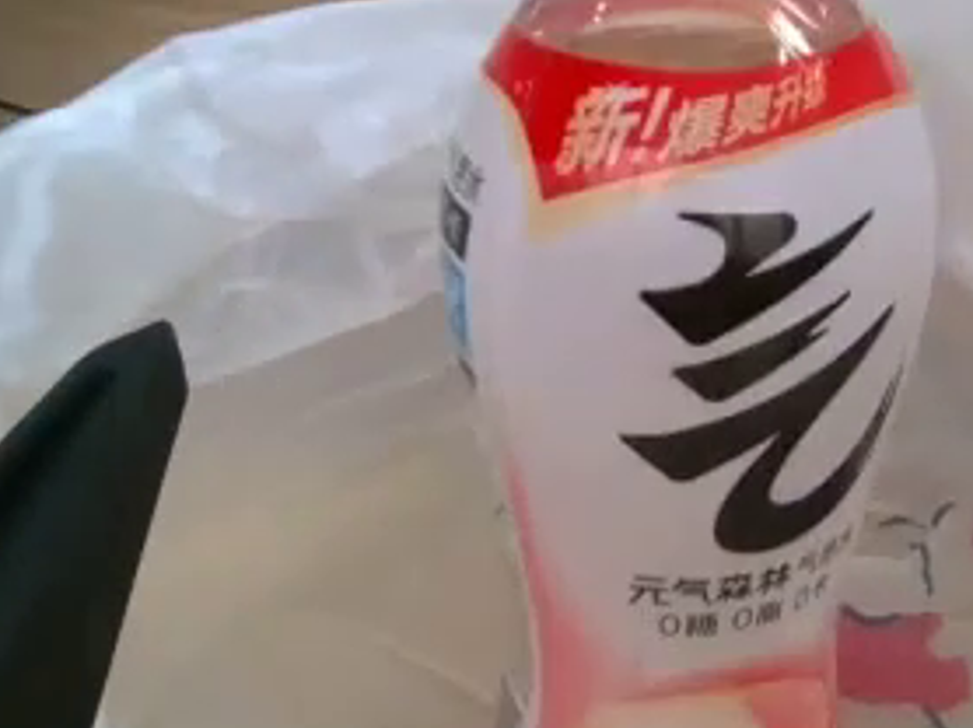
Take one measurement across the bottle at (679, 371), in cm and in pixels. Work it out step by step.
True size ≈ 5.6 cm
Opposite edges: (467, 371), (908, 371)
Apparent size = 908 − 467 = 441 px
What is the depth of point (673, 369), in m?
0.131
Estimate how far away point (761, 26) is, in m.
0.120
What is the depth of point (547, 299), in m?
0.130
